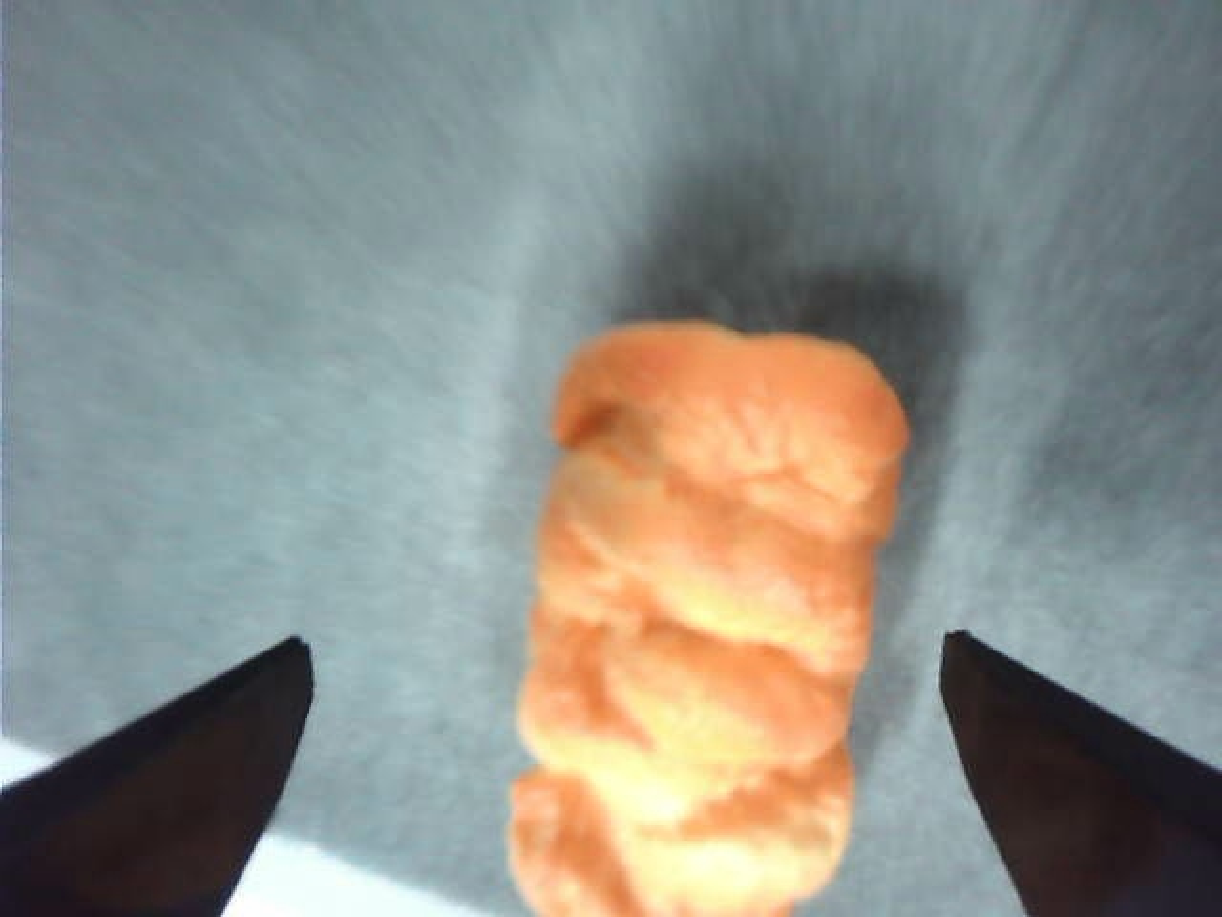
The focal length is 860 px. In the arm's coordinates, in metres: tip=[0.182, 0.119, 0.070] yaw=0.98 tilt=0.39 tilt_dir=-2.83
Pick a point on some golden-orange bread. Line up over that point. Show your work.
Golden-orange bread: at (707, 612)
Going straight down, the gripper lands at: (637, 657)
Gap right in the image ≈ 0.010 m
Gap up in the image ≈ 0.007 m
Image right, in the arm's axes = (cos(yaw), sin(yaw)) = (cos(0.98), sin(0.98)) = (0.557, 0.830)
Image up, in the arm's axes = (-sin(yaw), cos(yaw)) = (-0.830, 0.557)
Move = gap right × image right + gap up × image up = 0.010 × (0.557, 0.830) + 0.007 × (-0.830, 0.557) = (0.000, 0.012) m
New position = tip + move = (0.182, 0.119) + (0.000, 0.012) = (0.182, 0.131) m
Length of the move = √(0.000² + 0.012²) = 0.012 m
Lined up before the move (within 0.02 m)? 0.012 < 0.02, so yes
